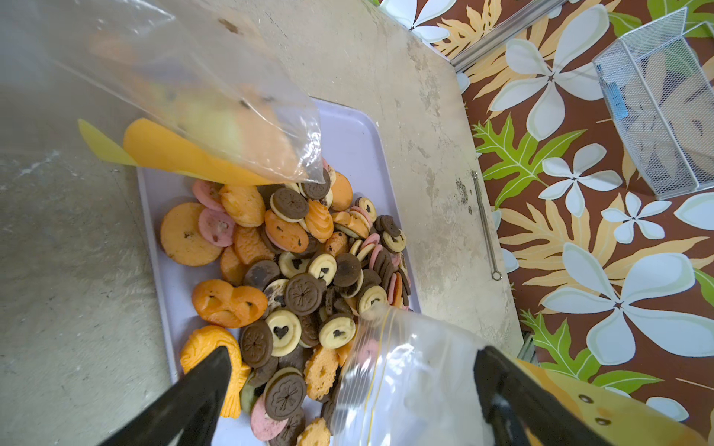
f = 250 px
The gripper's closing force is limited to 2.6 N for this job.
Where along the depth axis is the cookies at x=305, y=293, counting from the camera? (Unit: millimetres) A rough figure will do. 197mm
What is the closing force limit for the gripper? 2.6 N
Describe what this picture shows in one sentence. A gripper's dark fingers are over a pale lavender tray of assorted cookies on a worn grey surface, with a clear plastic bag, a clear plastic container and a brown floral-patterned cloth or covering nearby.
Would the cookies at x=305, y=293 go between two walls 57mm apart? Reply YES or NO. YES
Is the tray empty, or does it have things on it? It has things on it
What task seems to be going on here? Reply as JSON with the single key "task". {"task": "handling assorted cookies on a tray with a clear plastic container"}
